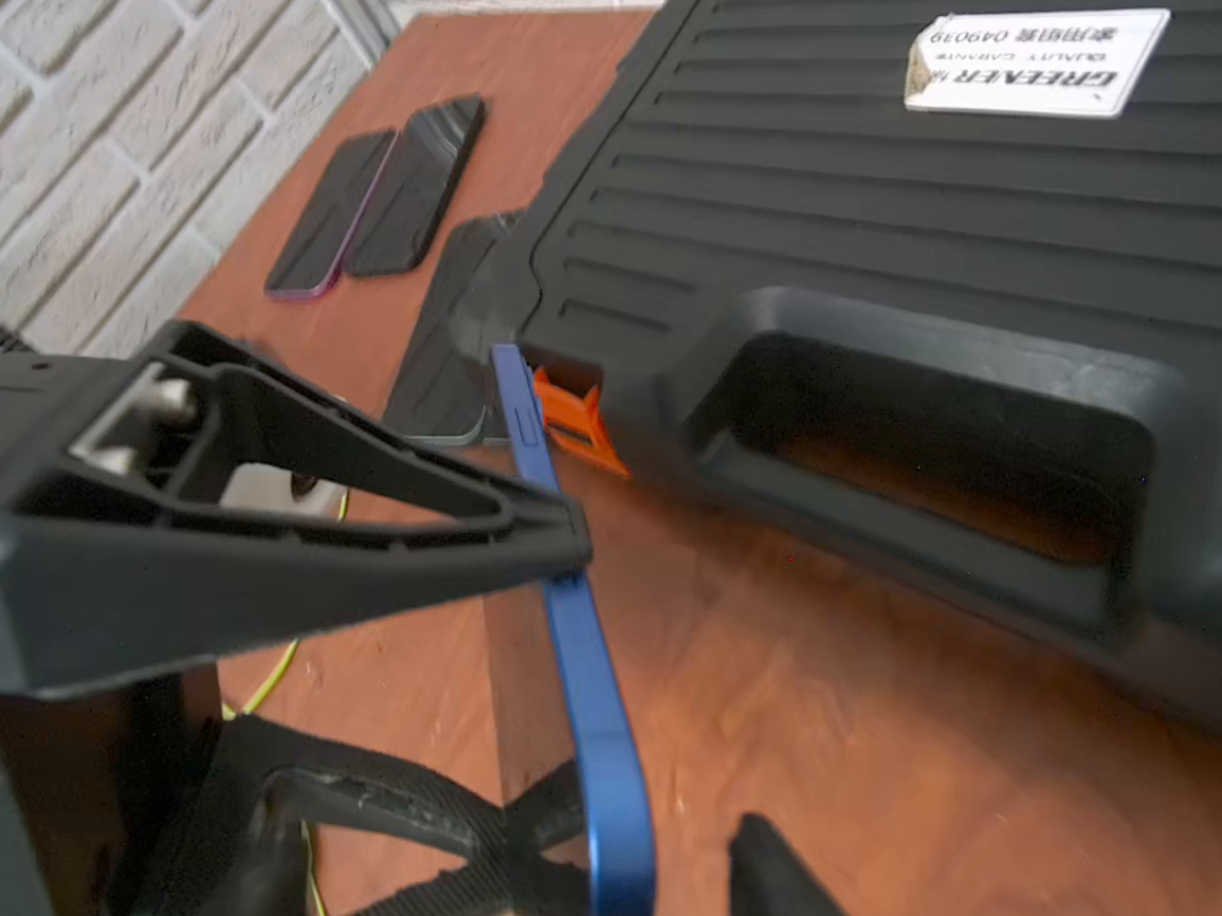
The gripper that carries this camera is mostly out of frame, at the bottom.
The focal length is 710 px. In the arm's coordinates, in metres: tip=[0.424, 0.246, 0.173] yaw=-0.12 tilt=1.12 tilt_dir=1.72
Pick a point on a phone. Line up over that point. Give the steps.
Phone: at (580, 670)
Where the gripper would land: (703, 902)
Offset right in the picture ≈ 0.009 m, after correcting for the viewing angle (in raw pixels, the point is left of the landing spot)
Offset up in the picture ≈ 0.022 m
Picture right, in the arm's axes = (cos(yaw), sin(yaw)) = (cos(-0.12), sin(-0.12)) = (0.993, -0.120)
Picture up, in the arm's axes = (-sin(yaw), cos(yaw)) = (0.120, 0.993)
Move = offset right × picture right + offset up × picture up = 0.009 × (0.993, -0.120) + 0.022 × (0.120, 0.993) = (0.012, 0.021) m
Target = tip + move = (0.424, 0.246) + (0.012, 0.021) = (0.436, 0.267) m
Length of the move = √(0.012² + 0.021²) = 0.024 m
Lined up before the move (within 0.02 m)? 0.024 ≥ 0.02, so no
